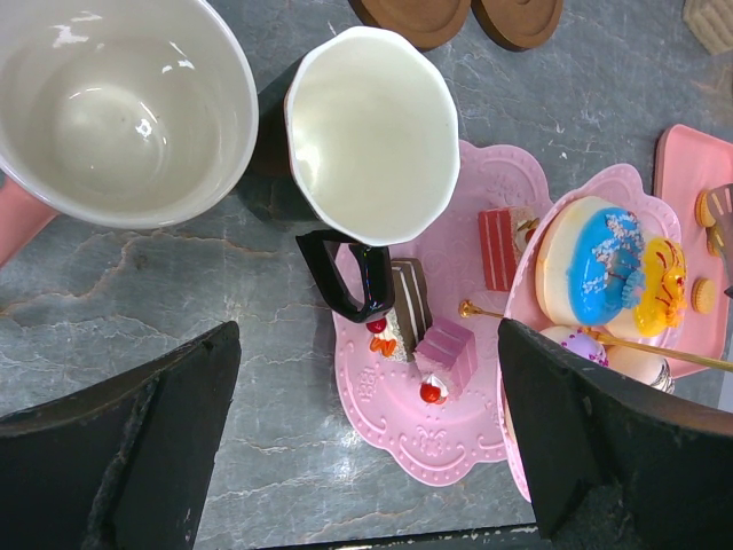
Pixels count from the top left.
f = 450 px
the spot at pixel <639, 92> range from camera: 486 mm.
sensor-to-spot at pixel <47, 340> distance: 214 mm.
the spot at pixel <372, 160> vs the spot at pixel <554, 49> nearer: The spot at pixel <372, 160>.
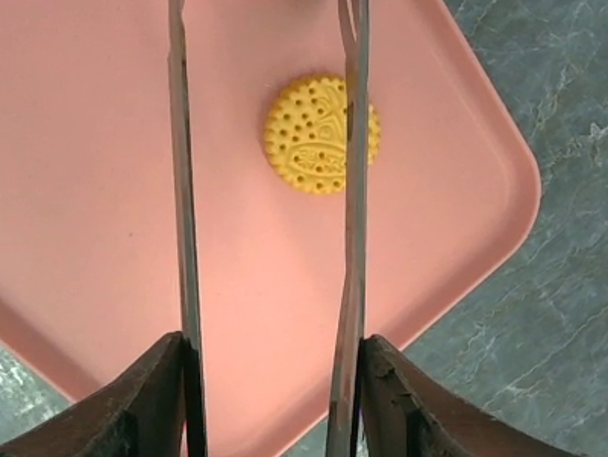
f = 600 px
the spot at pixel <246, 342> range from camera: 267 mm.
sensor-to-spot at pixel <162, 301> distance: 251 mm.
